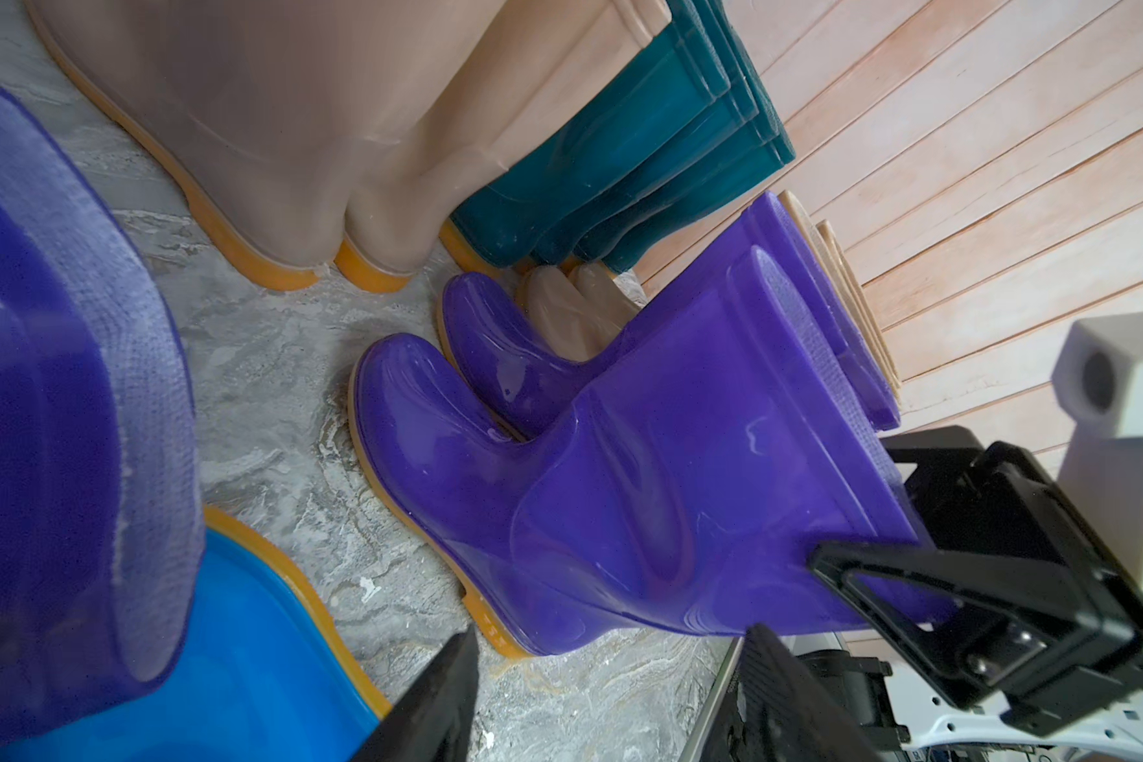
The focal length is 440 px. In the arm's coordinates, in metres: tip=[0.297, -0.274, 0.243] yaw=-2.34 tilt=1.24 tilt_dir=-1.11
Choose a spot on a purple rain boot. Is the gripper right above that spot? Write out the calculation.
Purple rain boot: pixel (658, 514)
Where the gripper would land: (360, 693)
Error right in the image ≈ 0.067 m
Error up in the image ≈ 0.059 m
Image right, in the arm's axes = (cos(yaw), sin(yaw)) = (cos(-2.34), sin(-2.34)) = (-0.696, -0.718)
Image up, in the arm's axes = (-sin(yaw), cos(yaw)) = (0.718, -0.696)
Move = error right * image right + error up * image up = 0.067 * (-0.696, -0.718) + 0.059 * (0.718, -0.696) = (-0.004, -0.089) m
Target = tip + move = (0.297, -0.274) + (-0.004, -0.089) = (0.293, -0.363) m
Length of the move = sqrt((-0.004)^2 + (-0.089)^2) = 0.089 m
Lined up (within 0.02 m)? 0.089 >= 0.02, so no
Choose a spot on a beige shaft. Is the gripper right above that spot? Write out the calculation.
Beige shaft: pixel (551, 52)
Where the gripper would land: (360, 693)
Error right in the image ≈ -0.040 m (measured parallel to the ground, though from here the point appears right of the landing spot)
Error up in the image ≈ 0.241 m
Image right, in the arm's axes = (cos(yaw), sin(yaw)) = (cos(-2.34), sin(-2.34)) = (-0.696, -0.718)
Image up, in the arm's axes = (-sin(yaw), cos(yaw)) = (0.718, -0.696)
Move = error right * image right + error up * image up = -0.040 * (-0.696, -0.718) + 0.241 * (0.718, -0.696) = (0.201, -0.139) m
Target = tip + move = (0.297, -0.274) + (0.201, -0.139) = (0.498, -0.413) m
Length of the move = sqrt(0.201^2 + (-0.139)^2) = 0.244 m
Lined up (within 0.02 m)? 0.244 >= 0.02, so no
